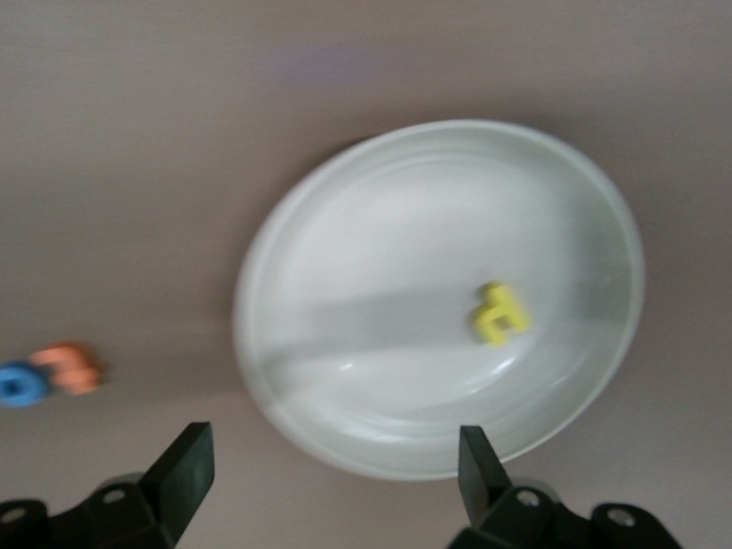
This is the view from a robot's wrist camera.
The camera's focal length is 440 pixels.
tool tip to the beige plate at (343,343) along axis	3.1 in.
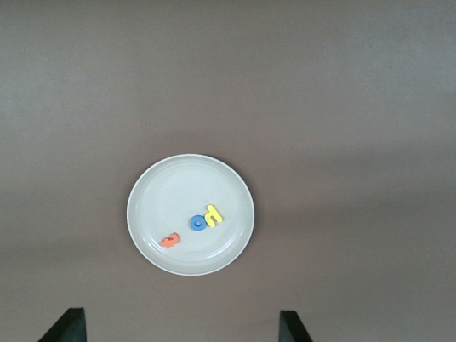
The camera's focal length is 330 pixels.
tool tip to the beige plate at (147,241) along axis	14.6 in.
